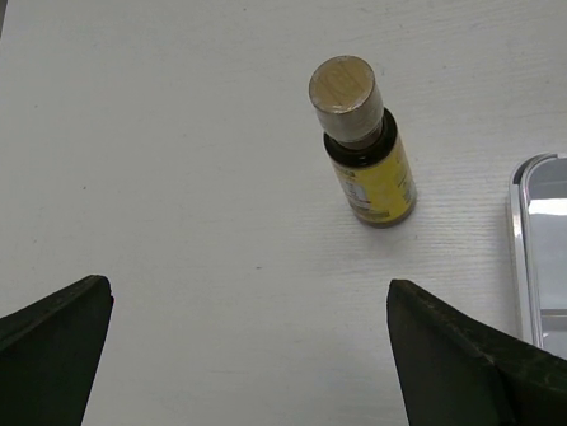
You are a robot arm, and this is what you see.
Not the pixel distance, the real one: how far is pixel (380,299) from the table at (159,40)? Answer in centimeters.

30.3 cm.

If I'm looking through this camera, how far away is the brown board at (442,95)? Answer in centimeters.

Not in the image.

What's the range from the camera to pixel (118,360)? Answer in centimeters.

37.2 cm.

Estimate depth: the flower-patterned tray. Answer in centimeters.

Not in view.

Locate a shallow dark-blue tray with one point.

Can't see any shallow dark-blue tray.

Can the camera see the tray right now?

Yep.

